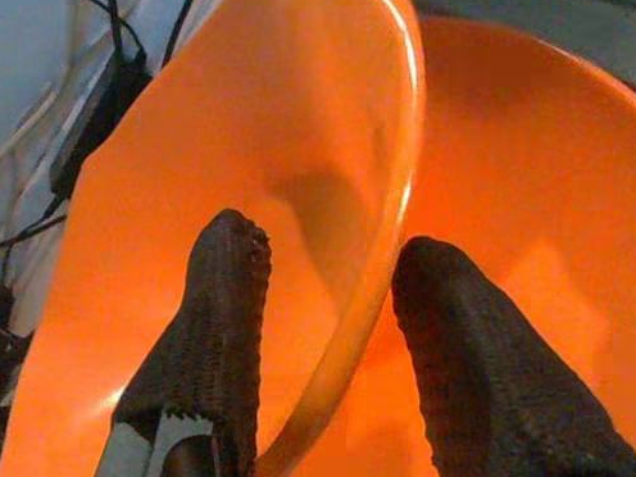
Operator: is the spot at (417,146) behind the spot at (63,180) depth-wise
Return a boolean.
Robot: false
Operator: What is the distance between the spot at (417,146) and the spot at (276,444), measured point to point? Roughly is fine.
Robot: approximately 2 in
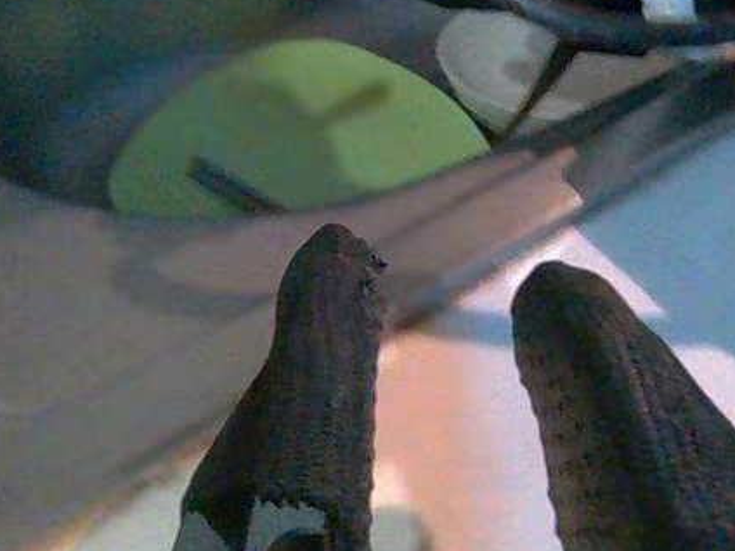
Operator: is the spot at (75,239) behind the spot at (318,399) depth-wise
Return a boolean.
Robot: true
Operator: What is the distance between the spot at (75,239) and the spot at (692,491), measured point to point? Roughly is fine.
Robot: approximately 6 in
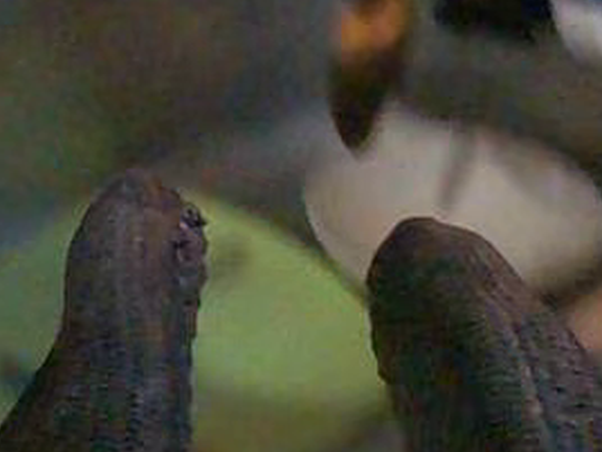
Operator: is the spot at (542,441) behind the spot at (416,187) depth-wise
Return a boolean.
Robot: false
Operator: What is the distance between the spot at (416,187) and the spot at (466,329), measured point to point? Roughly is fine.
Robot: approximately 18 in
